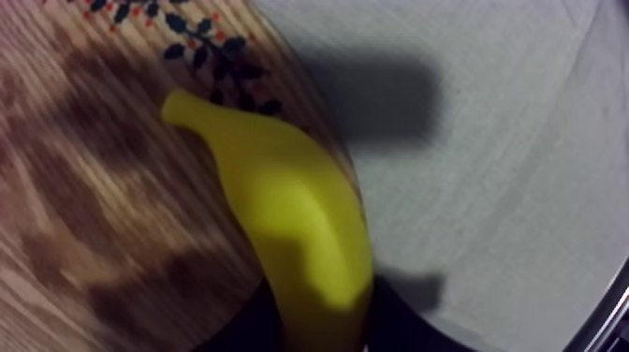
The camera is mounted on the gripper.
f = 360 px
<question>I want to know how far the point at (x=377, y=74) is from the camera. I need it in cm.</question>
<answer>14.3 cm.</answer>
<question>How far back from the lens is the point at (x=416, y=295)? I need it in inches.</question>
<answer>7.0 in.</answer>
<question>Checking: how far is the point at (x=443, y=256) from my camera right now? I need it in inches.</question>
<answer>6.7 in.</answer>
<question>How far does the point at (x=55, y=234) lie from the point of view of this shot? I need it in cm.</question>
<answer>15.0 cm.</answer>
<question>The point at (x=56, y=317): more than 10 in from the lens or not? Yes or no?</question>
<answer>No.</answer>
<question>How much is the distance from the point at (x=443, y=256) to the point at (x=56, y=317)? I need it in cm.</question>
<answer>22.3 cm.</answer>
